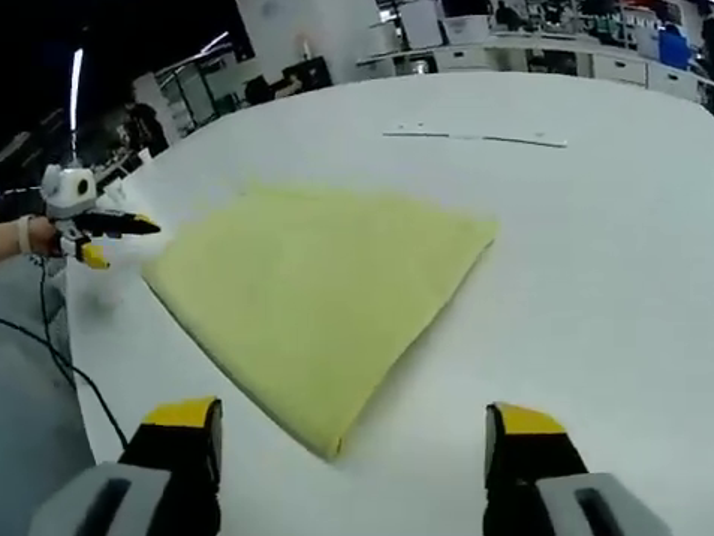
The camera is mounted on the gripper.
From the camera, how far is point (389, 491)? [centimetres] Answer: 12.2
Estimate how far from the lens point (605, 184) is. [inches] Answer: 9.6
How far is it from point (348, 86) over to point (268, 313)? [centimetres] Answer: 109.2
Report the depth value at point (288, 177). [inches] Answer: 17.4
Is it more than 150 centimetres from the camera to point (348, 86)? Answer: No
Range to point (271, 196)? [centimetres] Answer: 39.4
